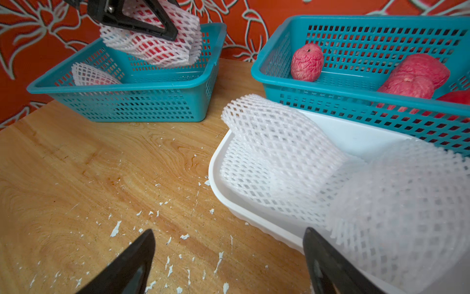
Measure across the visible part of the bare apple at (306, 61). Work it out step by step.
Physical size: about 6.6 cm
Edge pixels: (292, 58), (323, 66)
Size in pixels = sqrt((323 - 292)^2 + (66 - 58)^2) = 32 px
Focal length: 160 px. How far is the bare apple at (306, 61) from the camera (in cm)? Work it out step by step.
Depth = focal length * physical size / size in pixels = 160 * 6.6 / 32 = 33.0 cm
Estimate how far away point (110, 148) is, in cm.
33.2
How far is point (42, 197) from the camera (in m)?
0.276
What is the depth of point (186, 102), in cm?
29.5
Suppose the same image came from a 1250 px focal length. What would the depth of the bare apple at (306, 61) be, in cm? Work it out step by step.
Depth = focal length * physical size / size in pixels = 1250 * 6.6 / 32 = 257.8 cm
